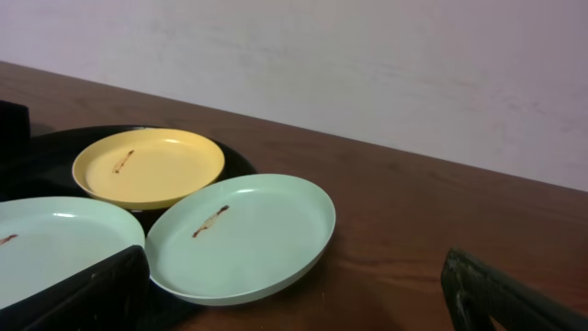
Query: From the tips of the fingers, how far is it to the yellow plate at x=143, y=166?
Result: Approx. 0.375 m.
